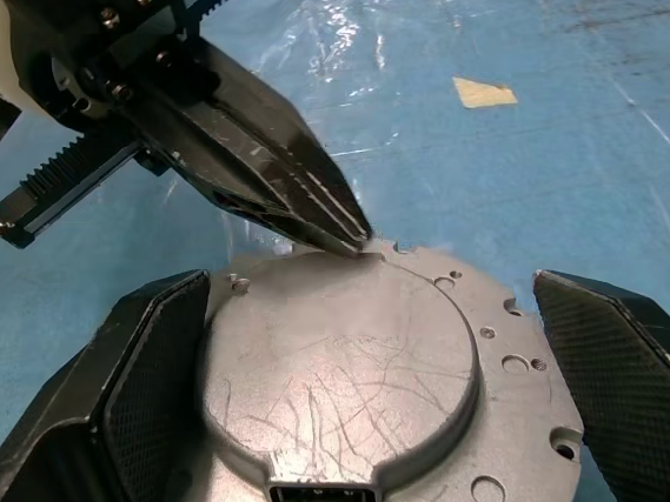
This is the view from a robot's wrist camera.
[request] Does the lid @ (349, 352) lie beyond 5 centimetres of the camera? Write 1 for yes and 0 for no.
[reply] 1
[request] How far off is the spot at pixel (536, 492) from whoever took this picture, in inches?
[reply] 2.9
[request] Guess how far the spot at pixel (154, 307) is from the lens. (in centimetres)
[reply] 7.8
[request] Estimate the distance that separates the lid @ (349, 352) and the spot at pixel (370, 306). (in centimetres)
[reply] 1.2
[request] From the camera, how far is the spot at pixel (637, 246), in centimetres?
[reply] 15.7
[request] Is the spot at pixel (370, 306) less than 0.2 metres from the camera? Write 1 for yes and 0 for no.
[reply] 1
